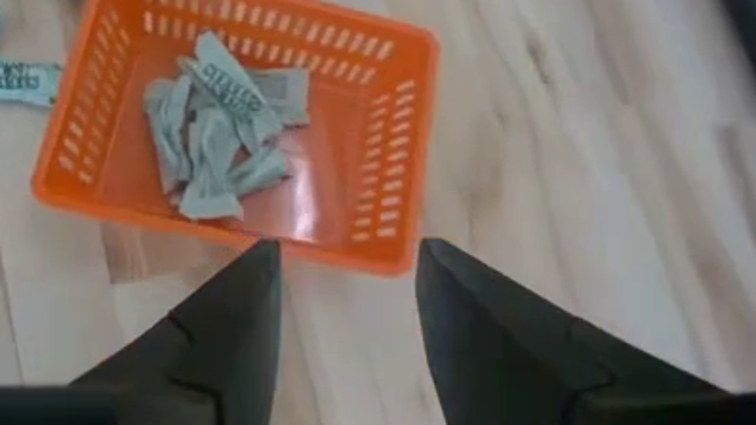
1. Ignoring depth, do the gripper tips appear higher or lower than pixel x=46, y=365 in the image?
In the image, the gripper tips appear higher than pixel x=46, y=365.
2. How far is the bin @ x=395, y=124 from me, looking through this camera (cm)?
Estimated at 29.4cm.
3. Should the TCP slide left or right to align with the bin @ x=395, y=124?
right
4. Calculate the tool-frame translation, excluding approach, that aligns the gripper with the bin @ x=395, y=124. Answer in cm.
Move 3.8cm to the right and 3.3cm down.
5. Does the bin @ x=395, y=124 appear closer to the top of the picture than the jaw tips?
Yes.
